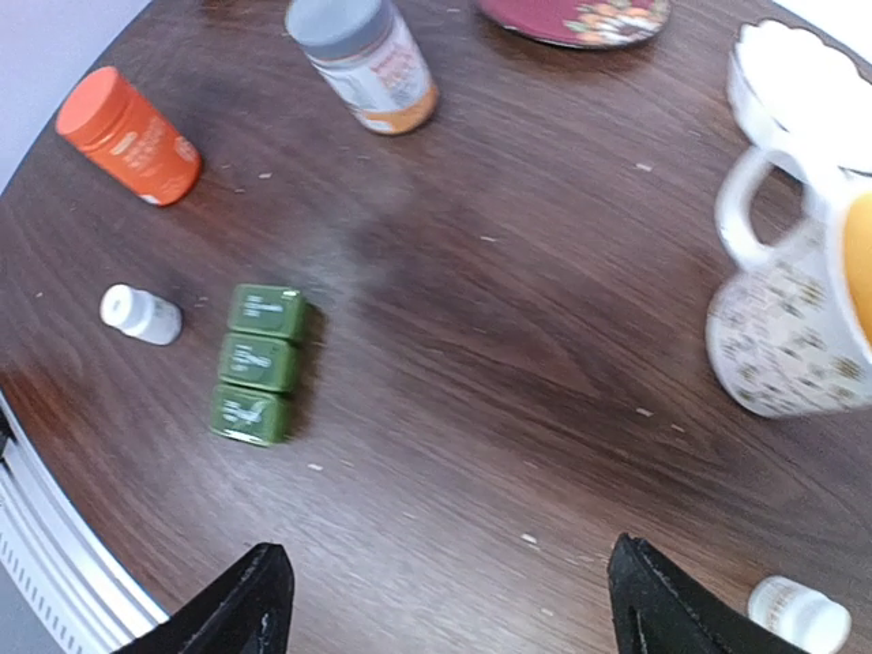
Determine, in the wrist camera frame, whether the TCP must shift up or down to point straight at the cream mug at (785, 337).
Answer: Up.
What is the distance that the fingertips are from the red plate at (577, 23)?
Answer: 35.9 cm.
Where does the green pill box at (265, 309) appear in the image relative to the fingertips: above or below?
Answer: Above.
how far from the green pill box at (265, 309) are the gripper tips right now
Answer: 19.0 cm.
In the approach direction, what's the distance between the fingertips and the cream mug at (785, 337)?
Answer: 7.7 cm.
